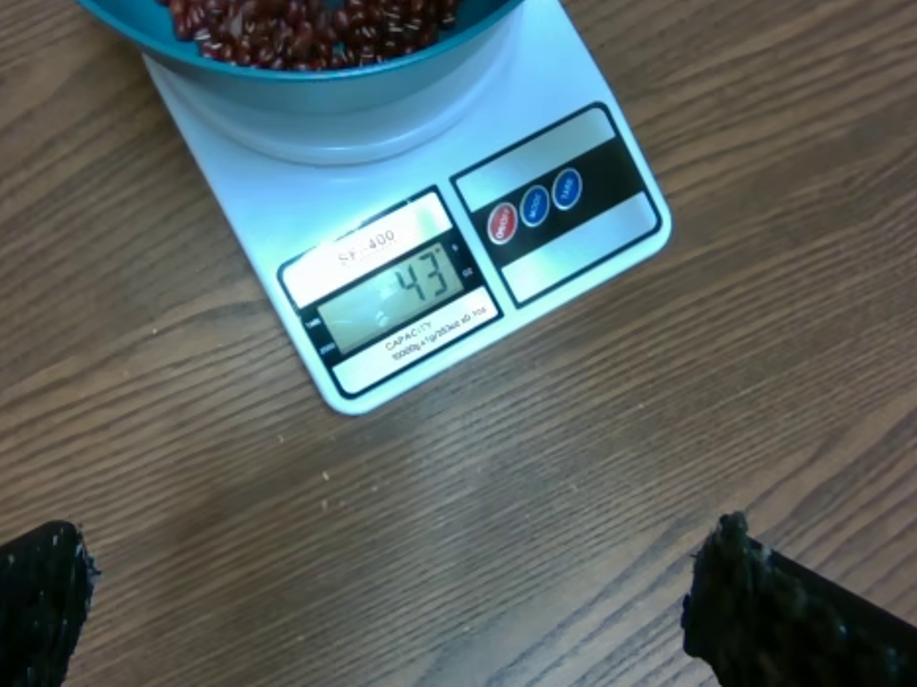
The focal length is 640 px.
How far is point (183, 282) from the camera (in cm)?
25.1
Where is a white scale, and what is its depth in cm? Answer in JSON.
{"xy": [431, 213], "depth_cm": 23.6}
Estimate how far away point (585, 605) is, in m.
0.249
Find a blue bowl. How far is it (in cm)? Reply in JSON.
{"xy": [305, 93], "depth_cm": 16.9}
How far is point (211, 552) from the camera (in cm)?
24.3
